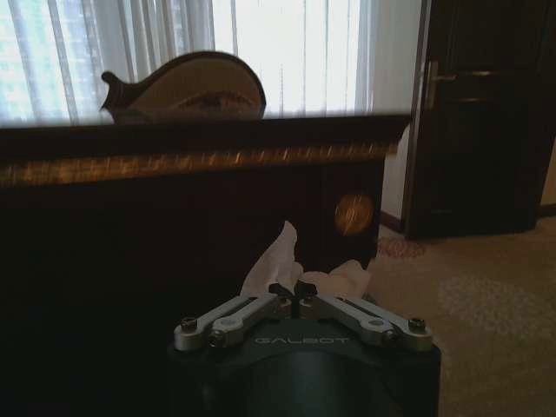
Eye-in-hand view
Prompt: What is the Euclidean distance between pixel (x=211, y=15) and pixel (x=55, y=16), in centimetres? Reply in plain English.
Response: The Euclidean distance from pixel (x=211, y=15) to pixel (x=55, y=16) measures 92.9 centimetres.

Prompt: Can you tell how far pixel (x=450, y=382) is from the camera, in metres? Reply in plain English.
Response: The range from the camera to pixel (x=450, y=382) is 1.023 metres.

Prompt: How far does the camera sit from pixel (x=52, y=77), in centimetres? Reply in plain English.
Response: The range from the camera to pixel (x=52, y=77) is 206.2 centimetres.

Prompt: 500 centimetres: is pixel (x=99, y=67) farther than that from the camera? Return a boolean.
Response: false

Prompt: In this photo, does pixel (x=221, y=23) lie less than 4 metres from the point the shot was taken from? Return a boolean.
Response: true

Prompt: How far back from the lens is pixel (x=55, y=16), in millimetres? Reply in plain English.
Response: The camera is separated from pixel (x=55, y=16) by 1982 millimetres.

